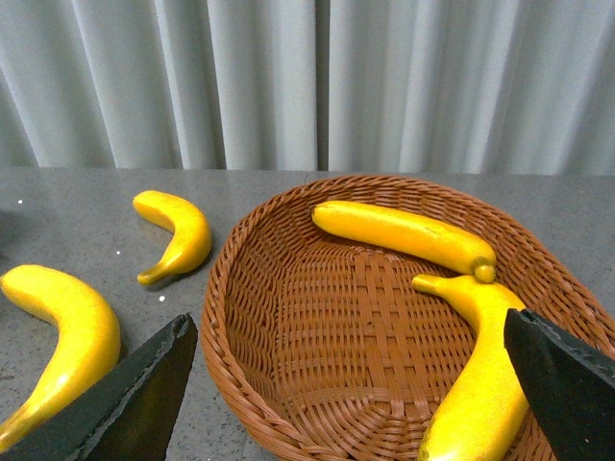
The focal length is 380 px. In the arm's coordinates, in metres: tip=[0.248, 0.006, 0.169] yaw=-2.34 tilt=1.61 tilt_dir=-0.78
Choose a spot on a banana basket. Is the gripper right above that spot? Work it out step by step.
Banana basket: at (289, 327)
Spot straight below the gripper: below the image
Gap right in the image ~ -0.026 m
Gap up in the image ~ 0.157 m
Image right, in the arm's axes = (cos(yaw), sin(yaw)) = (cos(-2.34), sin(-2.34)) = (-0.696, -0.718)
Image up, in the arm's axes = (-sin(yaw), cos(yaw)) = (0.718, -0.696)
Move = gap right * image right + gap up * image up = -0.026 * (-0.696, -0.718) + 0.157 * (0.718, -0.696) = (0.131, -0.091) m
Goal = tip + move = (0.248, 0.006) + (0.131, -0.091) = (0.379, -0.085) m
Length of the move = sqrt(0.131**2 + (-0.091)**2) = 0.160 m
Lined up (within 0.02 m)? 0.160 >= 0.02, so no
